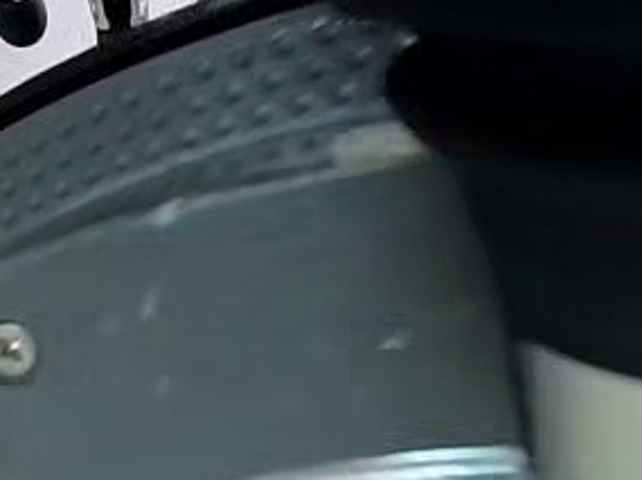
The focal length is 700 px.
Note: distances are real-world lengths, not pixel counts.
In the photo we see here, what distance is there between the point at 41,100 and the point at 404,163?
0.043 meters

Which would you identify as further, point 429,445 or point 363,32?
point 429,445

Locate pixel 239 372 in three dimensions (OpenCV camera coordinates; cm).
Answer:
(-1.1, 1.7, 9.4)

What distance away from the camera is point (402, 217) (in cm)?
8.4

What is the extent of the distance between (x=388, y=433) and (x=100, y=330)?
0.040m

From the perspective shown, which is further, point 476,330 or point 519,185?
point 476,330

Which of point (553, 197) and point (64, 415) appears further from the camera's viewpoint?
point (64, 415)

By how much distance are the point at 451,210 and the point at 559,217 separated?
0.054ft

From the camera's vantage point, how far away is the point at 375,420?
0.096 m

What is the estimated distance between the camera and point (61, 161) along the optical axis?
0.082m

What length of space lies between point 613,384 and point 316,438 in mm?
38

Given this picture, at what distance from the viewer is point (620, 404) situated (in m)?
0.078

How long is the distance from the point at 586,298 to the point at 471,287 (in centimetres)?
1.7

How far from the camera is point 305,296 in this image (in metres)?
0.089

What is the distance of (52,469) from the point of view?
101 millimetres

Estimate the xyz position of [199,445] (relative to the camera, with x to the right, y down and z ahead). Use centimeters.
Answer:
(-1.7, 2.8, 9.9)

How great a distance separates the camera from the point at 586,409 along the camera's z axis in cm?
8.1

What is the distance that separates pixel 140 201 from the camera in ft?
0.275

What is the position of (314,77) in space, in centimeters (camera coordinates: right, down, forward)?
(-0.1, -1.8, 7.9)

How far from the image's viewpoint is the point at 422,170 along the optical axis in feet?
0.272

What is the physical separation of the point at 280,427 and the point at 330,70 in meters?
0.048
